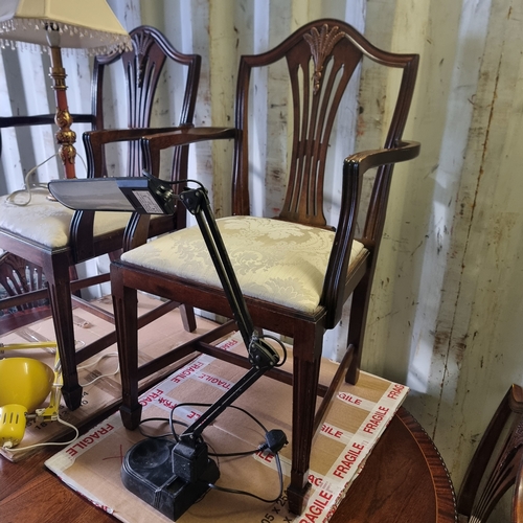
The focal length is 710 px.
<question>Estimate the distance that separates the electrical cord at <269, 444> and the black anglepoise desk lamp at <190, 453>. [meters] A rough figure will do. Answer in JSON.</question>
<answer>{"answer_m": 0.2}</answer>
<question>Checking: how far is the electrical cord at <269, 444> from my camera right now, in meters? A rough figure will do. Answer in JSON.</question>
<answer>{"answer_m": 1.3}</answer>
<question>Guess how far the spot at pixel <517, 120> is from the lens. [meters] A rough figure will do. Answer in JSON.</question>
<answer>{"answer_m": 1.4}</answer>
